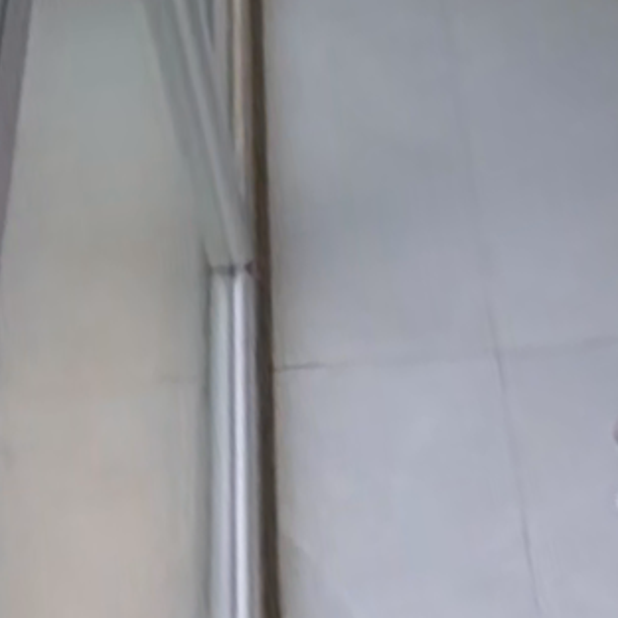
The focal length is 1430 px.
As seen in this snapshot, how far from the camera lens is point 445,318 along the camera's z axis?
1.850 meters

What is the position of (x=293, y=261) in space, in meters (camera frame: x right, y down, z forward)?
(-0.021, -0.063, 1.876)

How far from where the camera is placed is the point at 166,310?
6.045 feet

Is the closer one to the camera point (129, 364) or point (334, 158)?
point (129, 364)

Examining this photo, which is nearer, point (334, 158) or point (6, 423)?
point (6, 423)

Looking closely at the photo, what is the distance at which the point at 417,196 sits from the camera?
6.424 feet

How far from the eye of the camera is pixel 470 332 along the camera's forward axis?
72.54 inches

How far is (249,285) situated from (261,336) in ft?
0.236

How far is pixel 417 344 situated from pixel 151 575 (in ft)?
1.456

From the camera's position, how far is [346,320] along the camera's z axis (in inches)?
72.03

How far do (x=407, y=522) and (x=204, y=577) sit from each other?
286 millimetres

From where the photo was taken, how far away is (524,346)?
182.6 centimetres

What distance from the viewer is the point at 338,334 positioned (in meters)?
1.817

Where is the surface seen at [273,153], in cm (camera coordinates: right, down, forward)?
(-5.0, -22.1, 200.5)

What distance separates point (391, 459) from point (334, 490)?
0.082m

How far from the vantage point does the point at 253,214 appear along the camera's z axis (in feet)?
6.327

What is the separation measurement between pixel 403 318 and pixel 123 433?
1.274 feet

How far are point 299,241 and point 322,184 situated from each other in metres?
0.110

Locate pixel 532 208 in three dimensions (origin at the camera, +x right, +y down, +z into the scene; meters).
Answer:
(0.306, -0.138, 1.955)

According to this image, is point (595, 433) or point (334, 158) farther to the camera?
point (334, 158)

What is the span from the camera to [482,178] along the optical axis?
6.565 feet
